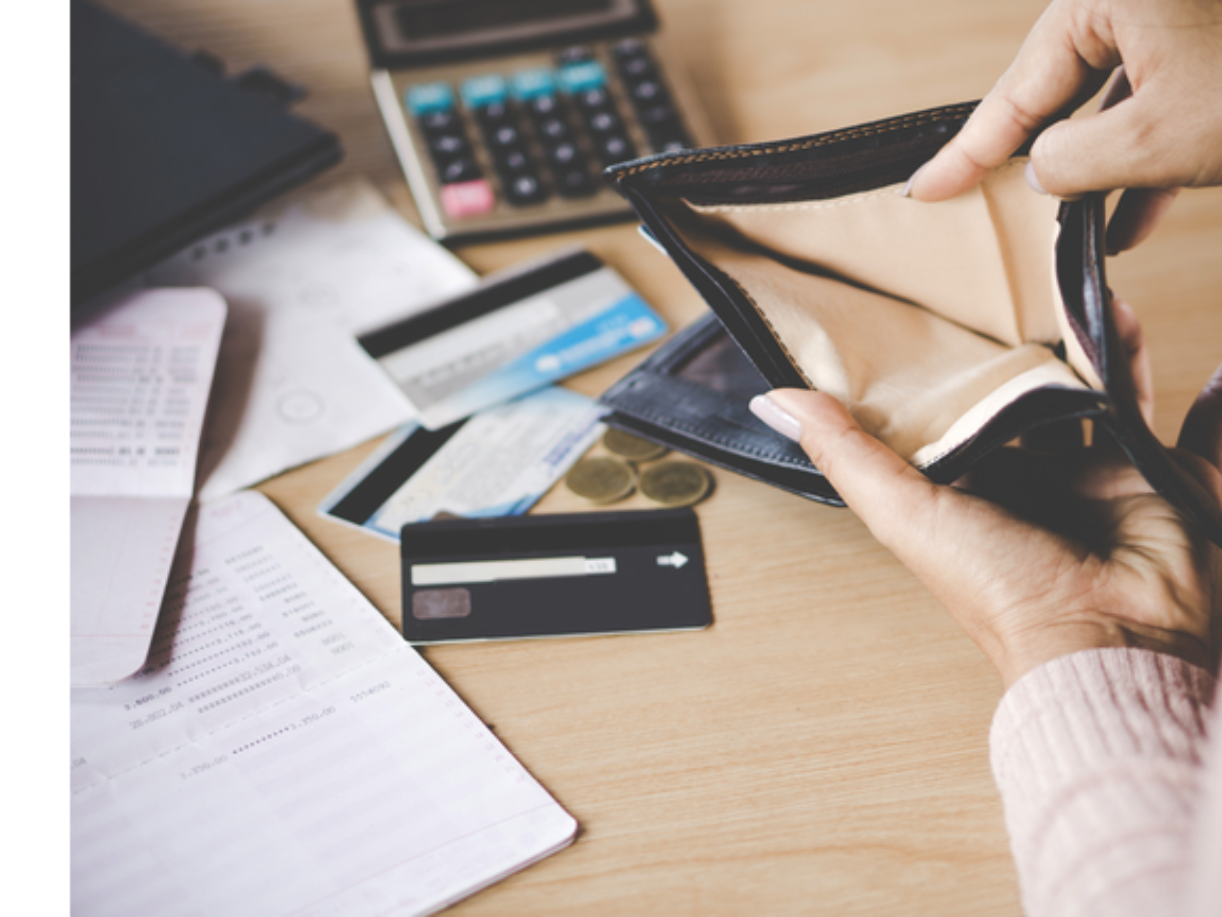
The black credit card seen at [552, 576] appears at a camera distance of 33 centimeters.
From the lens, the spot at pixel [287, 523] is about 35 centimeters away.
From where the picture was taken, the spot at pixel [1125, 136] is about 31 centimeters away.
The spot at pixel [892, 247] appears at a camera distance of 34 centimeters.
The camera sees the spot at pixel [936, 714] at a depth of 31 centimeters.
The 3D distance between the spot at pixel [1125, 136] and the black credit card seen at [552, 576] comes to 19 centimeters.
